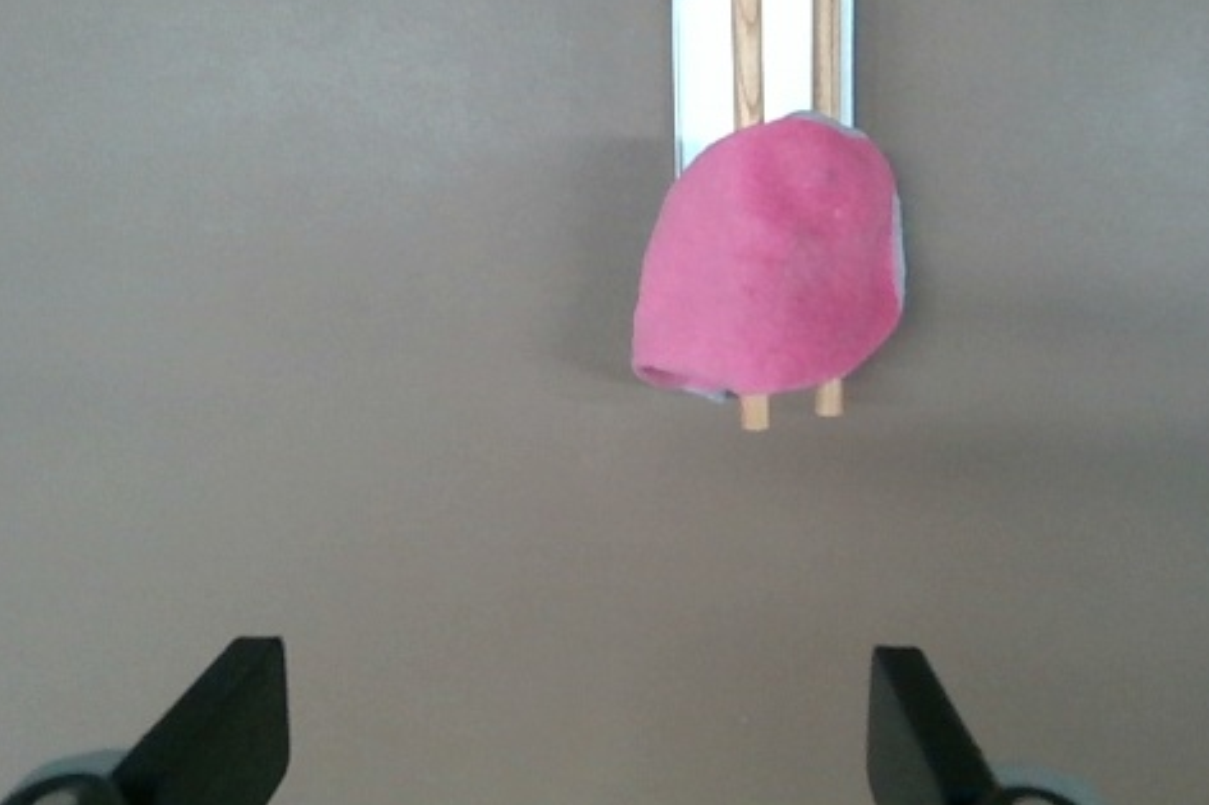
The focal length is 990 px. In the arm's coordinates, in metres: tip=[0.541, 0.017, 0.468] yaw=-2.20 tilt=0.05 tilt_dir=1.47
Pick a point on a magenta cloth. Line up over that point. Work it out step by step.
Magenta cloth: at (773, 279)
Spot straight below the gripper: (654, 366)
Offset right in the picture ≈ 0.061 m
Offset up in the picture ≈ 0.047 m
Picture right, in the arm's axes = (cos(yaw), sin(yaw)) = (cos(-2.20), sin(-2.20)) = (-0.589, -0.808)
Picture up, in the arm's axes = (-sin(yaw), cos(yaw)) = (0.808, -0.589)
Move = offset right · picture right + offset up · picture up = 0.061 · (-0.589, -0.808) + 0.047 · (0.808, -0.589) = (0.002, -0.077) m
New position = tip + move = (0.541, 0.017) + (0.002, -0.077) = (0.543, -0.060) m
Distance to move = √(0.002² + (-0.077)²) = 0.077 m
Lined up before the move (within 0.02 m)? 0.077 ≥ 0.02, so no
